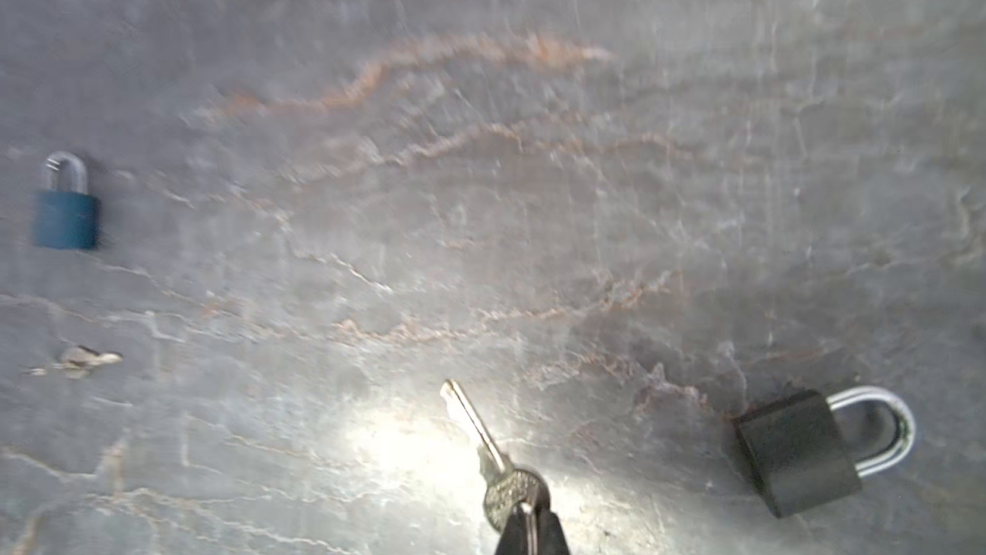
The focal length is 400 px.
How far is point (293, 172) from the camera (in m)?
0.17
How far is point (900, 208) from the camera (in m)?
0.14
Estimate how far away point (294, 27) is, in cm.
17.5
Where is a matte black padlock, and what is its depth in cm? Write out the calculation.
Location: (805, 471)
Opposite edges: (753, 470), (910, 411)
Apparent size = sqrt((910 - 753)^2 + (470 - 411)^2) = 168 px
Real size ≈ 5.2 cm
Depth = focal length * real size / apparent size = 400 * 5.2 / 168 = 12.4 cm
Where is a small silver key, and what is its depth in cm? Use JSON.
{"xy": [516, 486], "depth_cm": 9.6}
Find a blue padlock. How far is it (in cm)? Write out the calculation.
Location: (68, 208)
Opposite edges: (65, 248), (67, 152)
Apparent size = sqrt((67 - 65)^2 + (248 - 152)^2) = 96 px
Real size ≈ 4.8 cm
Depth = focal length * real size / apparent size = 400 * 4.8 / 96 = 20.0 cm
